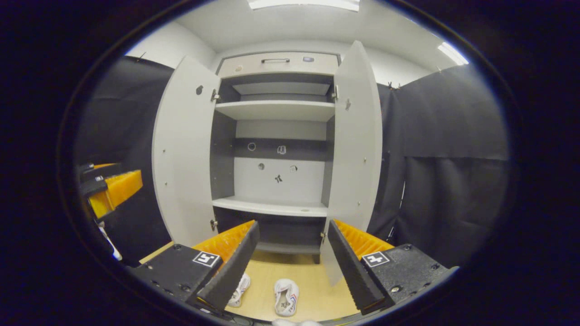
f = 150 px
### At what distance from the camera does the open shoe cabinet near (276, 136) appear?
75.3 cm.

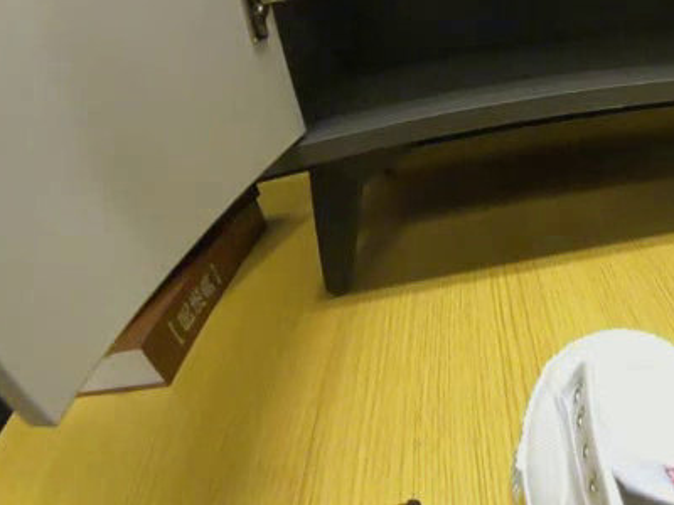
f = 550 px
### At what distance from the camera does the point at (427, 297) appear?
34.8 cm.

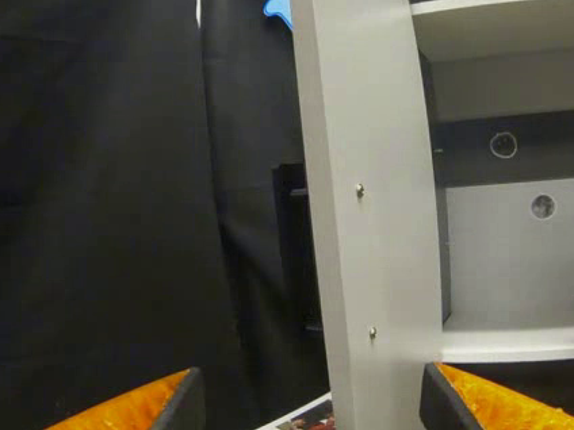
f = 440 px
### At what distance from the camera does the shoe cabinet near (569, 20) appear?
40.3 cm.

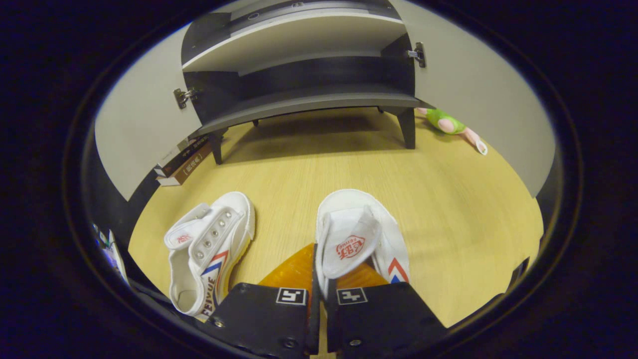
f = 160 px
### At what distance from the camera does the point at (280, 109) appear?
23.8 cm.

